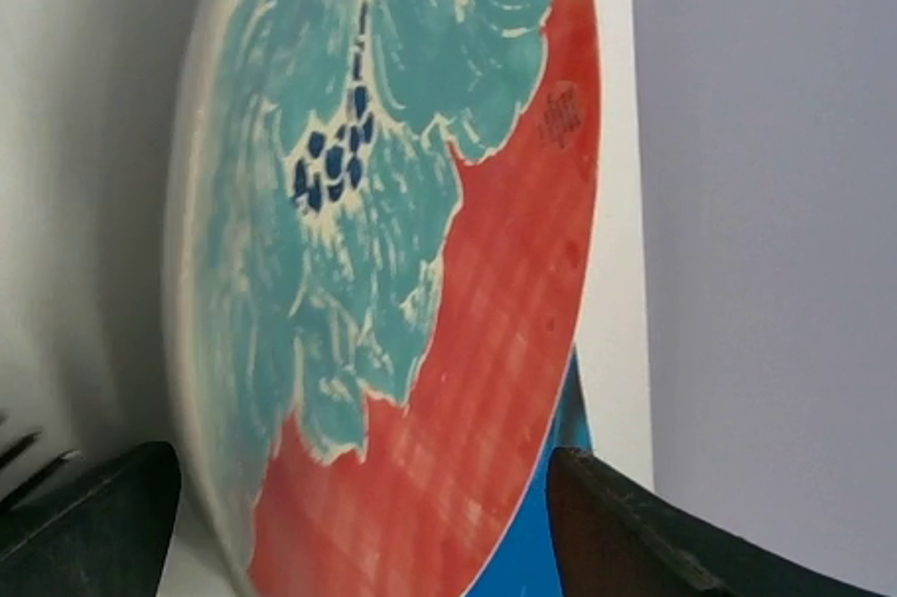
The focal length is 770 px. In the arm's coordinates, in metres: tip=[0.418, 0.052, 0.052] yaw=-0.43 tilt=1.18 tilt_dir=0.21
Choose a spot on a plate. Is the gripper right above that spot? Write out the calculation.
Plate: at (385, 146)
Going straight down, the gripper lands at: (274, 443)
Error right in the image: about 0.053 m
Error up in the image: about 0.058 m
Image right, in the arm's axes = (cos(yaw), sin(yaw)) = (cos(-0.43), sin(-0.43)) = (0.909, -0.417)
Image up, in the arm's axes = (-sin(yaw), cos(yaw)) = (0.417, 0.909)
Move = error right * image right + error up * image up = 0.053 * (0.909, -0.417) + 0.058 * (0.417, 0.909) = (0.072, 0.031) m
Target = tip + move = (0.418, 0.052) + (0.072, 0.031) = (0.490, 0.083) m
Distance to move = sqrt(0.072^2 + 0.031^2) = 0.078 m
Lined up (within 0.02 m)? 0.078 >= 0.02, so no
